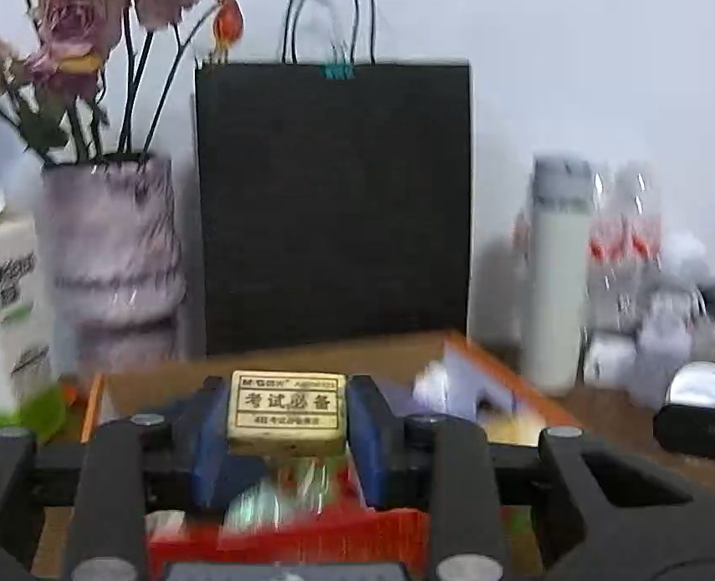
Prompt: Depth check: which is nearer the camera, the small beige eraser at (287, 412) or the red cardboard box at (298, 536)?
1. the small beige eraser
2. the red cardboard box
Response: 1

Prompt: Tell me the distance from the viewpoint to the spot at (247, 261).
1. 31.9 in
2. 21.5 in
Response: 2

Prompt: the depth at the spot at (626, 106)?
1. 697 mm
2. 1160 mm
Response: 1

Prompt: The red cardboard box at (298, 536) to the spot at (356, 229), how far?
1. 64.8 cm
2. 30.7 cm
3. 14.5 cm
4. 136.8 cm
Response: 2

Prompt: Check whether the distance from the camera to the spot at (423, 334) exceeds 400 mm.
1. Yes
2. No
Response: 1

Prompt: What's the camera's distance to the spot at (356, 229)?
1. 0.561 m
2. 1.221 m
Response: 1

